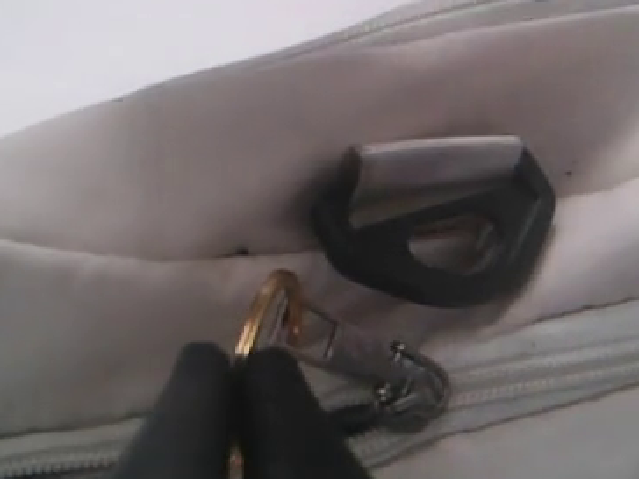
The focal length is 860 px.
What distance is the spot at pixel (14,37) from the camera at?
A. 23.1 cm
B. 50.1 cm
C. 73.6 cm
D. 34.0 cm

D.

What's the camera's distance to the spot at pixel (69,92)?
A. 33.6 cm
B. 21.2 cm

A.

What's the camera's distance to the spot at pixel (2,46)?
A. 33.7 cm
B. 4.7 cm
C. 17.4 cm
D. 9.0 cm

A.

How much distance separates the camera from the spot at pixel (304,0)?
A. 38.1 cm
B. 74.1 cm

A.

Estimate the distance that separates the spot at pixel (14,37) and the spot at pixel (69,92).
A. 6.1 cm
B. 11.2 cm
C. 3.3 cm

C.

